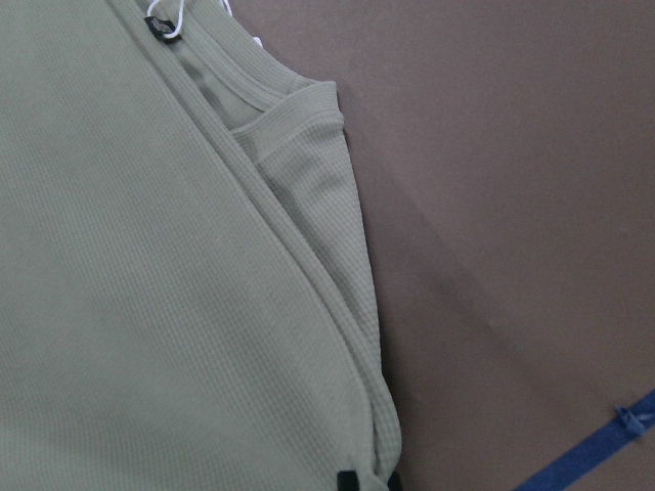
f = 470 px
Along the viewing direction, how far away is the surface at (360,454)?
16.3 centimetres
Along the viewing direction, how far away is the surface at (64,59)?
25.3 centimetres
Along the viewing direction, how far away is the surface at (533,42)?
21.2 centimetres
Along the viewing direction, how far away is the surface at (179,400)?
19.3 centimetres
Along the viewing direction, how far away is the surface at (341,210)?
21.0 centimetres
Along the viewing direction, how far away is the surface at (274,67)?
23.0 centimetres
